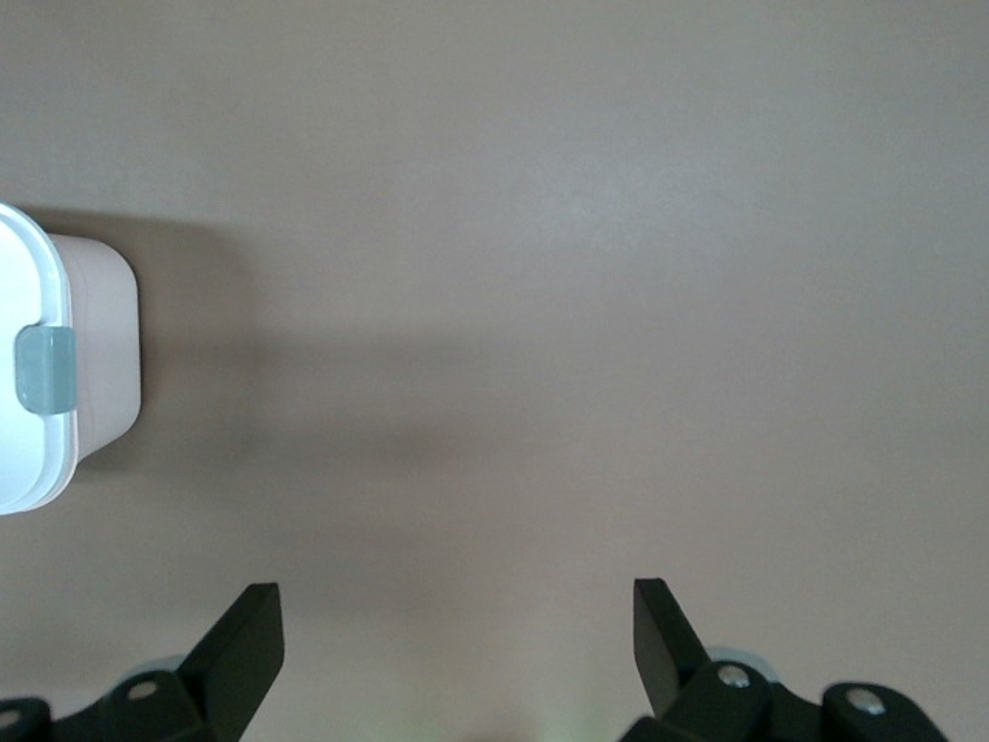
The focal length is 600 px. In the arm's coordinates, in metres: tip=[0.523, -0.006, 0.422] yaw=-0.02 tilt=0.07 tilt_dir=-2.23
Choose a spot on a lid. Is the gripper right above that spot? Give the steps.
Lid: pixel (39, 447)
Spot straight below the gripper: (501, 358)
Error right in the image: about -0.343 m
Error up in the image: about -0.042 m
Image right, in the arm's axes = (cos(yaw), sin(yaw)) = (cos(-0.02), sin(-0.02)) = (1.000, -0.020)
Image up, in the arm's axes = (-sin(yaw), cos(yaw)) = (0.020, 1.000)
Move = error right * image right + error up * image up = -0.343 * (1.000, -0.020) + (-0.042) * (0.020, 1.000) = (-0.344, -0.035) m
Target = tip + move = (0.523, -0.006) + (-0.344, -0.035) = (0.179, -0.041) m
Length of the move = sqrt((-0.344)^2 + (-0.035)^2) = 0.346 m
Lined up (within 0.02 m)? 0.346 >= 0.02, so no
